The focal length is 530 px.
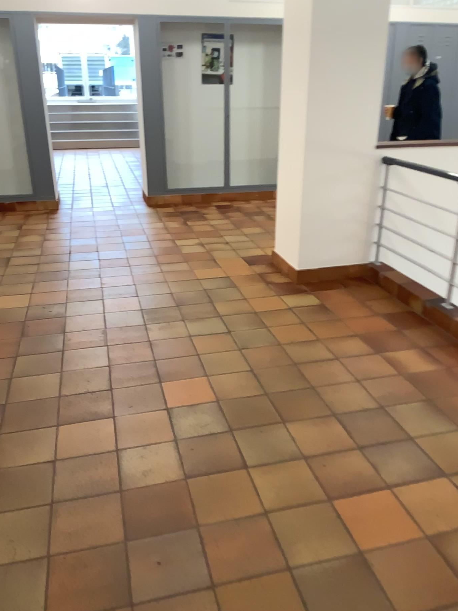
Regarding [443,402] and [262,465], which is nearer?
[262,465]

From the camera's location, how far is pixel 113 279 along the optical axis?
166 inches

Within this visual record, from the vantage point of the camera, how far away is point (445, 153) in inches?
161

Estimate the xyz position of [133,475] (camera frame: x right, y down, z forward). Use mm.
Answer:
(-384, 683, 2160)

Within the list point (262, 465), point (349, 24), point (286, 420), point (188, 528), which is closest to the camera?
point (188, 528)

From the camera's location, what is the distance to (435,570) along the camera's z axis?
174 centimetres

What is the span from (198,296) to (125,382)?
4.02 feet

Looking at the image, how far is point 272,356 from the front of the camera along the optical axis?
3071 mm

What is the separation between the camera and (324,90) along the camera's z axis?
366 centimetres

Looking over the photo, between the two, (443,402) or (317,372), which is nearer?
(443,402)

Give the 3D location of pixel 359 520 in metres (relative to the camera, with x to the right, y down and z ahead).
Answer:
(0.47, 0.77, 1.94)

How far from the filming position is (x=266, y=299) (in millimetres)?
3849

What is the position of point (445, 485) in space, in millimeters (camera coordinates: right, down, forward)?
(845, 702, 2100)

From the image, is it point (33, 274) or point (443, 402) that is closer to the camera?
point (443, 402)

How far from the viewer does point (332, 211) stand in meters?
4.03

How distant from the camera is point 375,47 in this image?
3.64 metres

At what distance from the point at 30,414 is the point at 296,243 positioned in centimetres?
239

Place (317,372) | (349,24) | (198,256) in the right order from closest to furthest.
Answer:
(317,372) < (349,24) < (198,256)

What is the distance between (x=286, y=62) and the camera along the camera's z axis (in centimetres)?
391

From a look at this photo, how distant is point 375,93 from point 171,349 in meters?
2.33

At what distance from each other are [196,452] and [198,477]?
0.52 feet

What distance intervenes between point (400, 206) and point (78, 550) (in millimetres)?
3380

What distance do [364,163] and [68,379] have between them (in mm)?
2621
